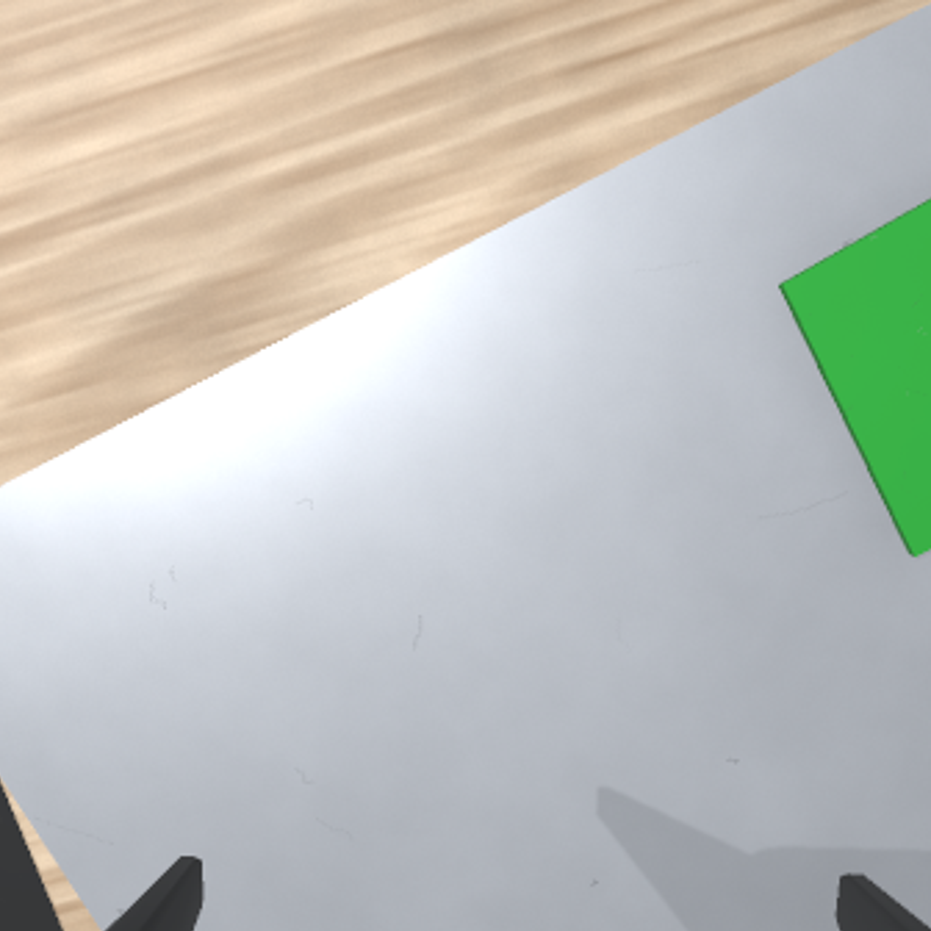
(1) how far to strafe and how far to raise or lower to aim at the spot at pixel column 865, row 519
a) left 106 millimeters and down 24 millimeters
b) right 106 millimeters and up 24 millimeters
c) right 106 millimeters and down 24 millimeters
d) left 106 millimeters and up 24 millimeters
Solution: b)
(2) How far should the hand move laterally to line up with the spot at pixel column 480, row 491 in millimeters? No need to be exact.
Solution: left 4 millimeters
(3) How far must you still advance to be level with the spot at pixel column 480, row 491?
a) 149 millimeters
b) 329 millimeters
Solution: a)
